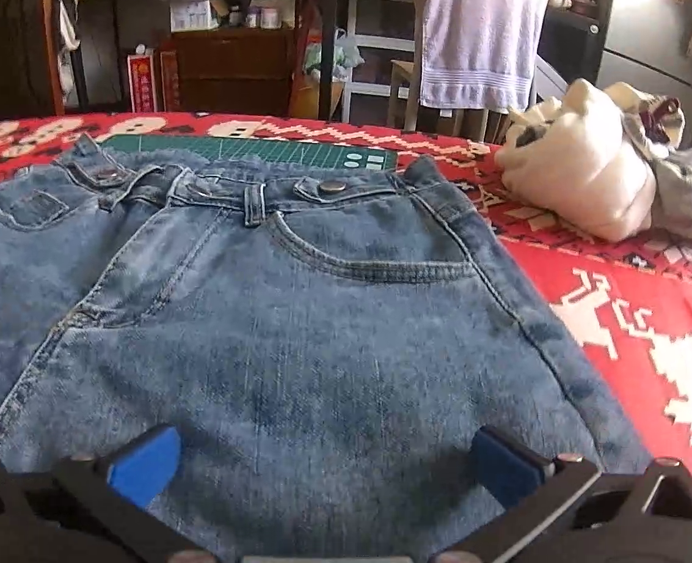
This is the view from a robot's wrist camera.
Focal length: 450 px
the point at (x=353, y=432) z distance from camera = 155mm.
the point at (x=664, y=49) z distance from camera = 1211mm.
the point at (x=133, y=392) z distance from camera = 155mm.
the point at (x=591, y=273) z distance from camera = 280mm.
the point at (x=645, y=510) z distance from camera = 58mm.
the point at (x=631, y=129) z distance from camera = 310mm.
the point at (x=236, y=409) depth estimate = 157mm.
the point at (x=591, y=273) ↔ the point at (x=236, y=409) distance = 249mm.
